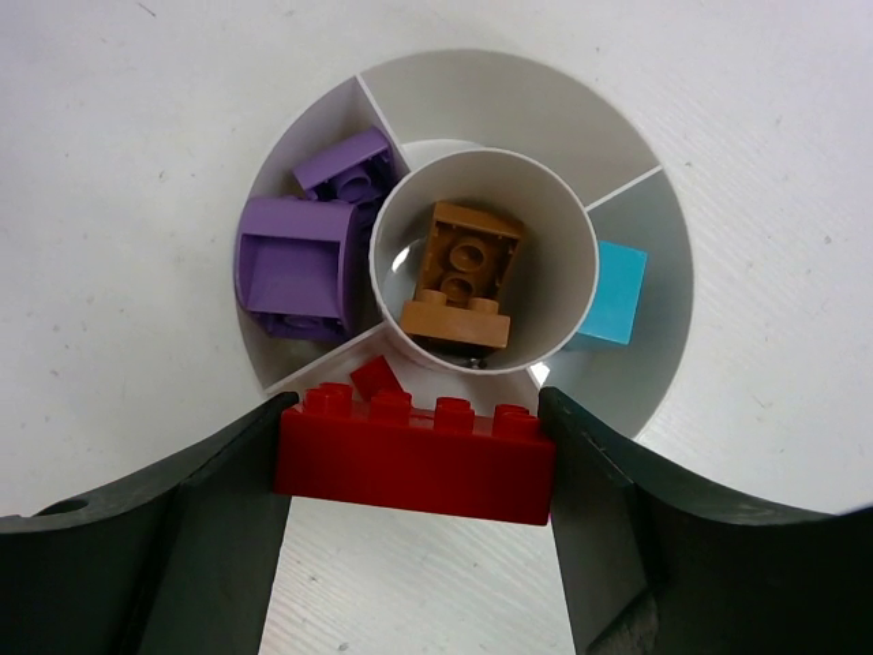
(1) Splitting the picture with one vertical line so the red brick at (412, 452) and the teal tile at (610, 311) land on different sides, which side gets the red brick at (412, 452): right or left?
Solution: left
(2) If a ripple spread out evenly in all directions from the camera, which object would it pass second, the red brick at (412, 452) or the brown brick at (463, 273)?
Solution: the brown brick
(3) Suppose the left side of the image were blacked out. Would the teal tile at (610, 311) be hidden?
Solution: no
